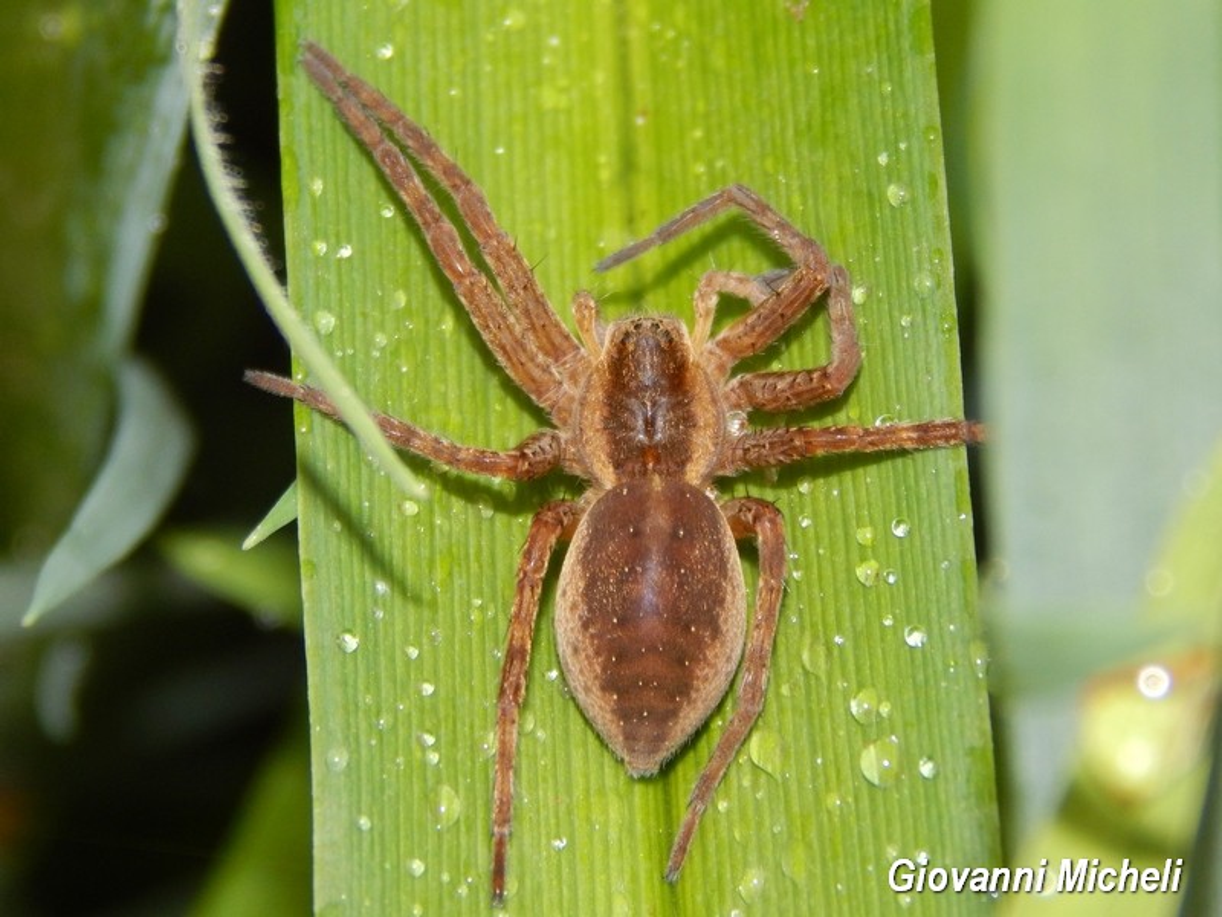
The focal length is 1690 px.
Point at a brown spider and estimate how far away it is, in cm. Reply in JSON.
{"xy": [633, 465], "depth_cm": 6.0}
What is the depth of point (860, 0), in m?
0.054
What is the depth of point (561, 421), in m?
0.060
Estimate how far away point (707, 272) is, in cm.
5.9
